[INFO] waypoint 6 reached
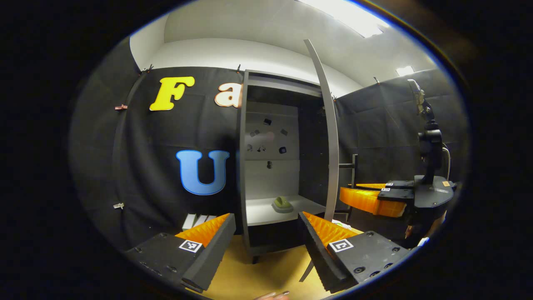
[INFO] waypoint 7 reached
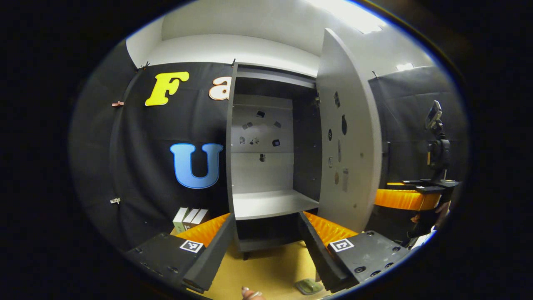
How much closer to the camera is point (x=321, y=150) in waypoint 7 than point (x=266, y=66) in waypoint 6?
59.0 centimeters.
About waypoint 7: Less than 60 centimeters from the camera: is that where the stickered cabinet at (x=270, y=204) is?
Yes.
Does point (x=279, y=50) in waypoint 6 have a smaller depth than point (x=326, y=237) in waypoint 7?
No.
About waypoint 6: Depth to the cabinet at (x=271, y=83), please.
46.5 centimeters.
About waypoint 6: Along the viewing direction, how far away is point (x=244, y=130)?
41.9 centimeters.
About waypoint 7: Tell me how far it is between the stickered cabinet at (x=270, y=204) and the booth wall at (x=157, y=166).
74.3 centimeters.
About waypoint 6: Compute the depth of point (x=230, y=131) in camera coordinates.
87.8 centimeters.
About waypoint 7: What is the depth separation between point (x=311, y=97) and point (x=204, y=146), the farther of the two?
23.4 centimeters.
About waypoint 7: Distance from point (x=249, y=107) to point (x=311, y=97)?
33.7 centimeters.
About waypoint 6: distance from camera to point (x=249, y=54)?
106.7 centimeters.
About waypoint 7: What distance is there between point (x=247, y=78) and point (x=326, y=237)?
54.7 centimeters.
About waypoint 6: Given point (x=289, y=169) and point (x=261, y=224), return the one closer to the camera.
Point (x=261, y=224).
